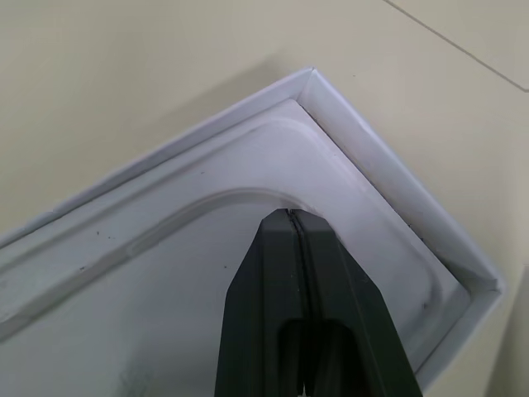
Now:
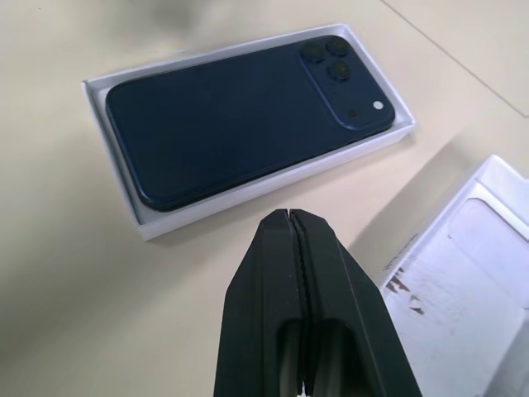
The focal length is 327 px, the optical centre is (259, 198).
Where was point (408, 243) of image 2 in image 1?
out of view
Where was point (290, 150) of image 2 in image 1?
out of view
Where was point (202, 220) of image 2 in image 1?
out of view
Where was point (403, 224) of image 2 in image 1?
out of view
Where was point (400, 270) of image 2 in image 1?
out of view
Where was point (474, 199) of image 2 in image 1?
out of view
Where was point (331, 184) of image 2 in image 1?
out of view
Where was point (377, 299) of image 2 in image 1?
on the gripper
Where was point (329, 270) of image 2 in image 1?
on the gripper
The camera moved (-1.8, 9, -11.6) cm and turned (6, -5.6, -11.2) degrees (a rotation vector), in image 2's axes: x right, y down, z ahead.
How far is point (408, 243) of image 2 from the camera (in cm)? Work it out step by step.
Match in image 1: out of view, so can't triangulate
Estimated depth ≈ 18.7 cm
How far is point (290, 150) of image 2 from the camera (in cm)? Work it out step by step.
Match in image 1: out of view, so can't triangulate
Estimated depth ≈ 18.0 cm
